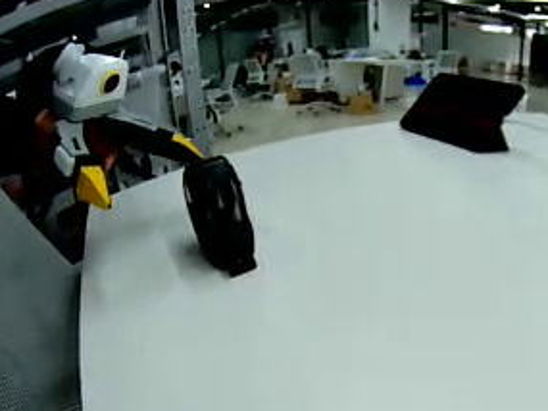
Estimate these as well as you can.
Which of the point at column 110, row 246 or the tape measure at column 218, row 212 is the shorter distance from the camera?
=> the tape measure at column 218, row 212
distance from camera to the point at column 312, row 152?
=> 59.5 centimetres
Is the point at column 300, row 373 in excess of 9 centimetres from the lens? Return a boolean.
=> true
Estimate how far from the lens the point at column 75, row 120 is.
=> 36.9 centimetres
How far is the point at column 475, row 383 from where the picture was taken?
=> 17.9 centimetres
